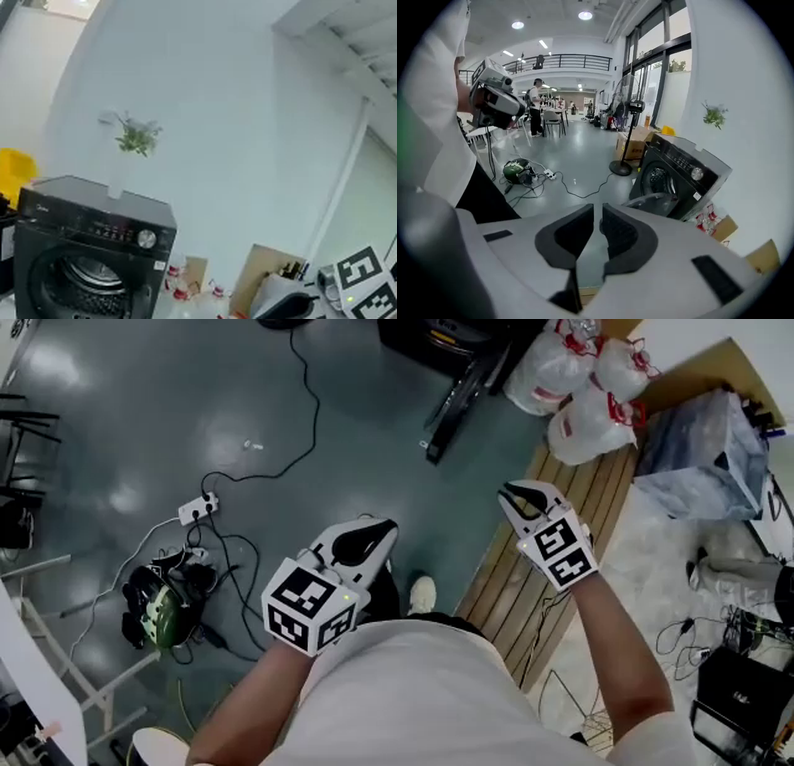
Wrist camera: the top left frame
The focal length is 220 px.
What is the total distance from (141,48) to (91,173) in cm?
87.2

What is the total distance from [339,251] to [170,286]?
78.08 inches

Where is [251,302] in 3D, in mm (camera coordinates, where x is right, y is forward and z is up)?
(457, 1598, -1235)

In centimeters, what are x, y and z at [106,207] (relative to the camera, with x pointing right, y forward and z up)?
(-33.5, 76.4, -15.9)

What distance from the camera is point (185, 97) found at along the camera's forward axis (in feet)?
5.044

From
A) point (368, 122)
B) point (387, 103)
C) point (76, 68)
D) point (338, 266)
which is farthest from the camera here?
point (368, 122)

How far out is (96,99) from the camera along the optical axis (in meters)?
1.436

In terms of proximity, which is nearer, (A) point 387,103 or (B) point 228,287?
(B) point 228,287

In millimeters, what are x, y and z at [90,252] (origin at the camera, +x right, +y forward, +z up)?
(-394, 697, -304)

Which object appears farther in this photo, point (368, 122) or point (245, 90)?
point (368, 122)

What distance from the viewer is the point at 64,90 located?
1398mm

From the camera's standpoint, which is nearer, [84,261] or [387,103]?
[84,261]

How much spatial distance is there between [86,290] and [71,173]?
77.0 cm

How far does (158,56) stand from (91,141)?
698mm

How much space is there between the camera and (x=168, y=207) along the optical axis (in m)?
1.131

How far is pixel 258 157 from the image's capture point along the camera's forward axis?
1644mm

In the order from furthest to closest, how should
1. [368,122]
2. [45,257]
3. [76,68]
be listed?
1. [368,122]
2. [76,68]
3. [45,257]

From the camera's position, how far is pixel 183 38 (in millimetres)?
1546

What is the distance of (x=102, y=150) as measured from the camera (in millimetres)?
1430

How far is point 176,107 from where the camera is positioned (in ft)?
5.003

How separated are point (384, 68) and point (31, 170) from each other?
283.3 centimetres

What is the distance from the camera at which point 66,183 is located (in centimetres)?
93.8

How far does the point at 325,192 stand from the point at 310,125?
2.003ft
